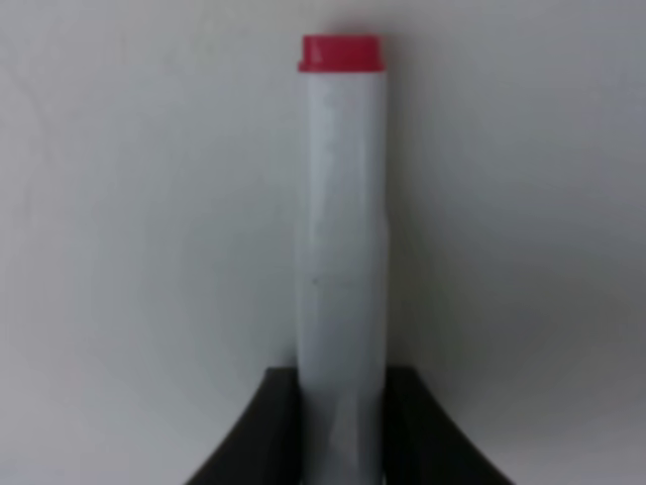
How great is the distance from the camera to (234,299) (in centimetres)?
11.6

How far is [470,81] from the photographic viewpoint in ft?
0.315

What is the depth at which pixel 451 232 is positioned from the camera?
0.106 meters

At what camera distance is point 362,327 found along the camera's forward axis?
0.339ft

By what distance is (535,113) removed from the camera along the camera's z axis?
97 millimetres

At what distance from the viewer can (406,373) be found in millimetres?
112

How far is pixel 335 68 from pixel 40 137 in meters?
0.056

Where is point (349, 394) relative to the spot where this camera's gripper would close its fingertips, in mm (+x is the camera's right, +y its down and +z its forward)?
(0, -5, -13)

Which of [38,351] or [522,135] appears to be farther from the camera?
[38,351]

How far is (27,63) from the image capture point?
4.24 inches

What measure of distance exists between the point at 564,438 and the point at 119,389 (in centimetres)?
9.0

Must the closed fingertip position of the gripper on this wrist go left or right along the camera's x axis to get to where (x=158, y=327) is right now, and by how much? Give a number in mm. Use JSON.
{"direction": "left", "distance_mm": 37}

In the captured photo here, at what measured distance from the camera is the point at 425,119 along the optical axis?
3.89 inches

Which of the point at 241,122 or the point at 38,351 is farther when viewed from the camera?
the point at 38,351

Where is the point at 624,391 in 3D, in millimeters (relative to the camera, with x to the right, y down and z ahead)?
(56, 26, 112)

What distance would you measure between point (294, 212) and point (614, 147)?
0.054 m

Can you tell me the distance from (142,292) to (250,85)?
0.046 metres

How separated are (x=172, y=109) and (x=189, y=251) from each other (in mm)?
26

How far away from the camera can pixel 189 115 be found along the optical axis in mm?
104

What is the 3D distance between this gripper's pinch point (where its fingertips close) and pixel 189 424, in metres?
0.035

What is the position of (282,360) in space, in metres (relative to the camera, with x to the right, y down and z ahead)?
(-0.008, 0.022, 0.121)

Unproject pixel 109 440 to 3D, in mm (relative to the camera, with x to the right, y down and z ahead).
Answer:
(-46, 42, 134)

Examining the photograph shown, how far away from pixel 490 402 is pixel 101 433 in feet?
0.270
